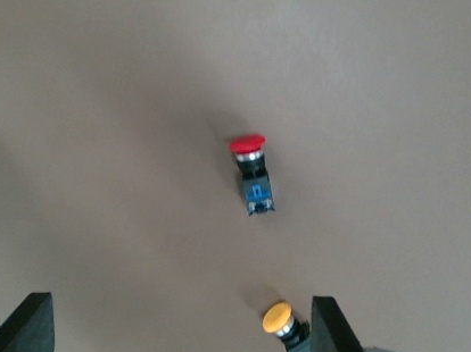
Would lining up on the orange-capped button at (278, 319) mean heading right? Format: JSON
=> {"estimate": true}
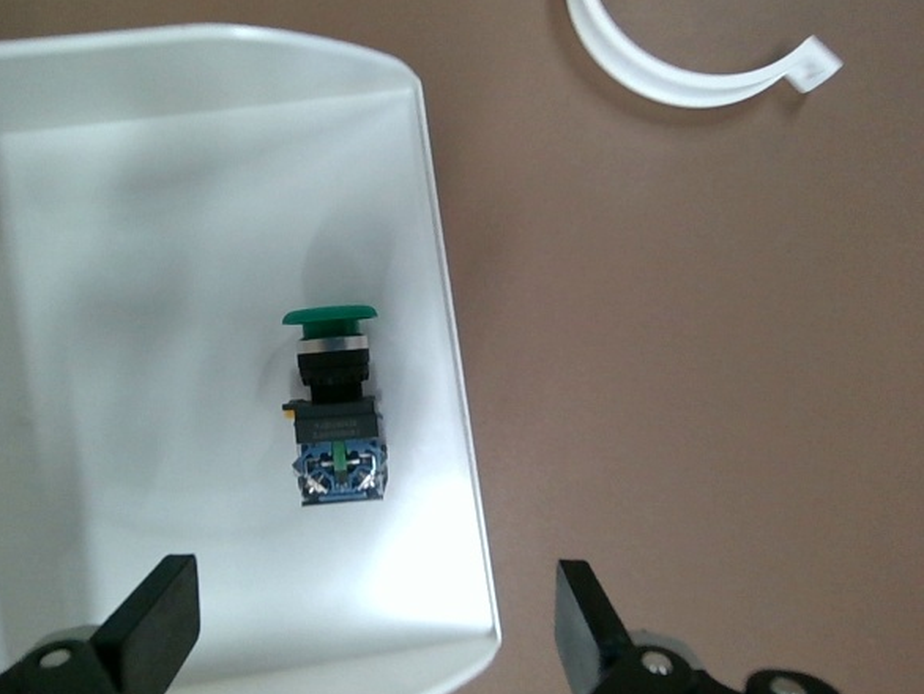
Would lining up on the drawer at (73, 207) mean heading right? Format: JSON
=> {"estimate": false}
